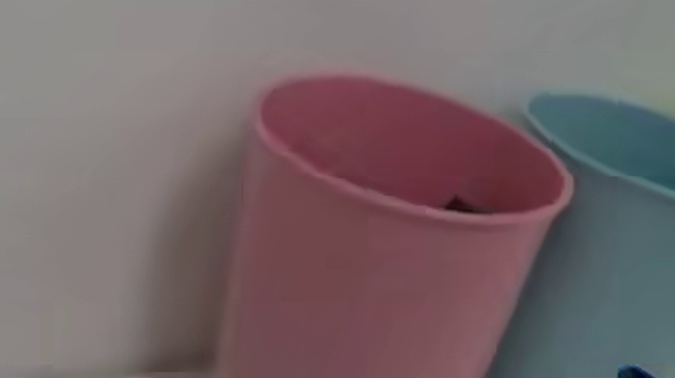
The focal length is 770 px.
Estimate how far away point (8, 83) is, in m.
0.387
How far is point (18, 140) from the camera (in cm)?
40.3
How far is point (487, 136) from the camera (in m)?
0.446
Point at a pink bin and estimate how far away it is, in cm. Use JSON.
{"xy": [354, 335], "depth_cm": 35.3}
